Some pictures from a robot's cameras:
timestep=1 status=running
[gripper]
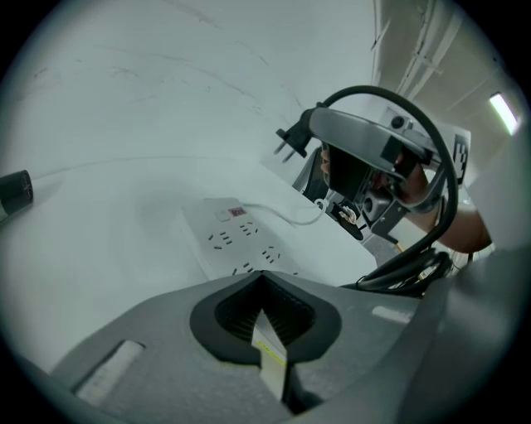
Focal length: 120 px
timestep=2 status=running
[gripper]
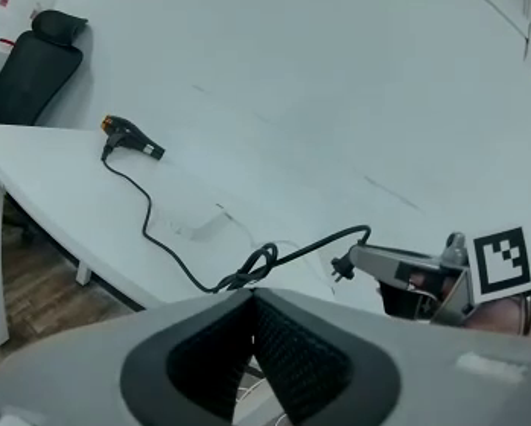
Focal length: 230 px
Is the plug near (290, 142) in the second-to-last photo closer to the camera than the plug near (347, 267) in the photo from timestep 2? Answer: Yes
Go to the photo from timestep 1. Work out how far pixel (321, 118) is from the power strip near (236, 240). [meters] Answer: 0.142
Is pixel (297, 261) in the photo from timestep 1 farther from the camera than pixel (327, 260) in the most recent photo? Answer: No
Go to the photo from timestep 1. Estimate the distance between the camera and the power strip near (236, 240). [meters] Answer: 0.140
